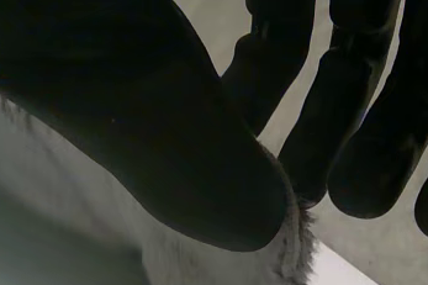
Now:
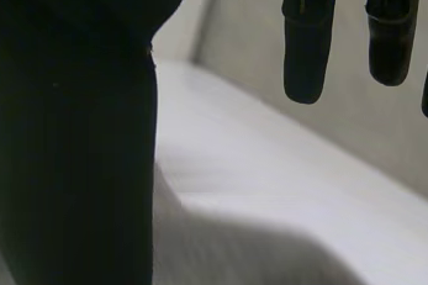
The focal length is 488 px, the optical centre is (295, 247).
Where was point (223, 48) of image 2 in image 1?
out of view
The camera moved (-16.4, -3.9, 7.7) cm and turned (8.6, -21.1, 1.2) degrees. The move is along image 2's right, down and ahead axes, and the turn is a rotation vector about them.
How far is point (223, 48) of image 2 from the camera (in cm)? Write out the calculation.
Match in image 1: out of view, so can't triangulate
Depth ~ 88.4 cm
